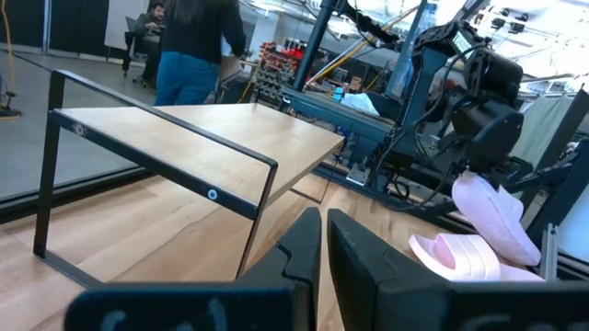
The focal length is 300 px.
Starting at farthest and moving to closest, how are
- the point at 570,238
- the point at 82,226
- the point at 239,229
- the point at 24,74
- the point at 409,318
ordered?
1. the point at 24,74
2. the point at 570,238
3. the point at 239,229
4. the point at 82,226
5. the point at 409,318

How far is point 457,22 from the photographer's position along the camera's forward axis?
59.1cm

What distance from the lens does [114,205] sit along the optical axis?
389 mm

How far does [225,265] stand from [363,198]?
423 millimetres

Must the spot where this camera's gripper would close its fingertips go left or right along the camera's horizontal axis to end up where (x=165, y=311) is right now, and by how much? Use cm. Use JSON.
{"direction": "left", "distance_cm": 2.5}

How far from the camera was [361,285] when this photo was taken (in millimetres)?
65

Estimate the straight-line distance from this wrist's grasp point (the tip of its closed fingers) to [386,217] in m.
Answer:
0.556

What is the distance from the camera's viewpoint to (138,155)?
0.237 meters

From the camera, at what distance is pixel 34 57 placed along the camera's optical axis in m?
3.446

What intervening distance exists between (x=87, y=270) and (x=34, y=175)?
183.5cm

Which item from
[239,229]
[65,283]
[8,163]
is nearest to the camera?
[65,283]

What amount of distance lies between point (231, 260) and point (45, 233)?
18.8 centimetres

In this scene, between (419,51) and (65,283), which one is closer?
(65,283)

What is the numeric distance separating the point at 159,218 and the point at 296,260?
1.242 ft

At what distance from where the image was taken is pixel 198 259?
13.52 inches

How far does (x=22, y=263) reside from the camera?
0.271 metres

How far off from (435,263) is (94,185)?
0.533 m

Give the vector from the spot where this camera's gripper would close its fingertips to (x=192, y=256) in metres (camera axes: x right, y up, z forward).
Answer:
(-0.132, -0.083, 0.238)

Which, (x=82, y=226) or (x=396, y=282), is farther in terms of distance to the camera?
(x=82, y=226)

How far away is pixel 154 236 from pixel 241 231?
11.4cm

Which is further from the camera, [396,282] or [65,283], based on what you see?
[65,283]

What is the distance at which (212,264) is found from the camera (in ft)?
1.127

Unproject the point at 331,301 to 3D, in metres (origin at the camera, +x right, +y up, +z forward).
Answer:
(0.040, -0.151, 0.339)

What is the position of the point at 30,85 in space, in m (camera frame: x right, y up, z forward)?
(-2.512, 0.787, 2.780)

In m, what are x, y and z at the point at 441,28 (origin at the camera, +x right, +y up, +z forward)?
(0.311, 0.303, 0.637)

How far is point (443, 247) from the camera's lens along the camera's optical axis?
52.5cm

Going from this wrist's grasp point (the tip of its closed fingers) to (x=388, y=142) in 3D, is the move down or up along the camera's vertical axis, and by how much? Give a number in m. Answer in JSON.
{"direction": "up", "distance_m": 0.081}
